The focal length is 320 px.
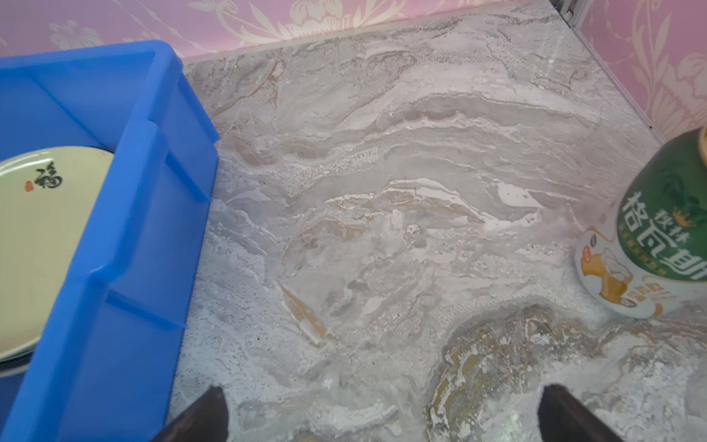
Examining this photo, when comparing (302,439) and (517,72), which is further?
(517,72)

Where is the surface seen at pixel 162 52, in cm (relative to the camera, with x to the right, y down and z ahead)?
(-12.9, -10.8, 23.1)

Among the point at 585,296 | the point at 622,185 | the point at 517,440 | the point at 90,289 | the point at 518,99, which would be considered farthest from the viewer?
the point at 518,99

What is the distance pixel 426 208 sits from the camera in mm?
258

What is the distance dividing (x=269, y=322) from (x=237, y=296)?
32 millimetres

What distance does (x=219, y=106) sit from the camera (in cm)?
35.1

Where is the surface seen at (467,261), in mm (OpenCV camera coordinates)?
(86, 28, 232)

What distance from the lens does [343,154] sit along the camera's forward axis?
0.297 meters

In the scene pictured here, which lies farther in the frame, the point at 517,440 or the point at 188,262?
the point at 188,262

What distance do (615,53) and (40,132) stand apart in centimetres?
58.6

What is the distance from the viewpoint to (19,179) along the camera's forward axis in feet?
0.885

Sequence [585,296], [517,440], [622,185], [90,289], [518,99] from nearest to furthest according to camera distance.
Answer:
[90,289], [517,440], [585,296], [622,185], [518,99]

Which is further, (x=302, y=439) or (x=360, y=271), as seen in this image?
(x=360, y=271)

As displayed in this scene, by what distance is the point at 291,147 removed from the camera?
12.18 inches

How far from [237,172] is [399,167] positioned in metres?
0.149

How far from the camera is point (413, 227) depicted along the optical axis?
252 millimetres

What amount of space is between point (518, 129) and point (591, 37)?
9.14 inches

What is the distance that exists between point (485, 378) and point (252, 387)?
0.150 meters

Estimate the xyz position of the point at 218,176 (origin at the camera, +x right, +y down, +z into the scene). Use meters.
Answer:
(-0.121, -0.038, 0.303)

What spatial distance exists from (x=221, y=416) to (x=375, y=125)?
260mm

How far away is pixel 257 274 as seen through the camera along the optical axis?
251 millimetres

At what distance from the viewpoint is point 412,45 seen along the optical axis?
360 millimetres

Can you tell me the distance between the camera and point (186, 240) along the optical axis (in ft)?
0.791
